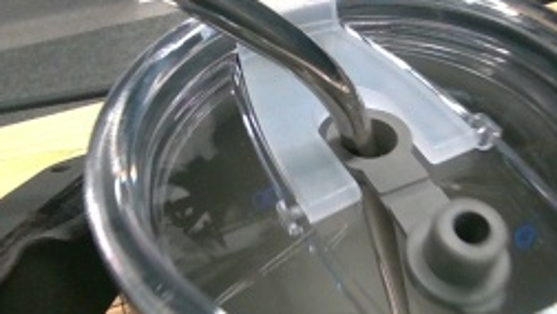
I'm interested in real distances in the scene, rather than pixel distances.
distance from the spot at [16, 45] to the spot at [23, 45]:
2 centimetres
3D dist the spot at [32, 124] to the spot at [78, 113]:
3 centimetres
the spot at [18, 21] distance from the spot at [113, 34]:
33 centimetres
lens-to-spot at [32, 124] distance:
33 centimetres
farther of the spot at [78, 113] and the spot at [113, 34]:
the spot at [113, 34]
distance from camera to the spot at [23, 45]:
155 centimetres
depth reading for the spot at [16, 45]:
155 centimetres
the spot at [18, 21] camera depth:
164 centimetres
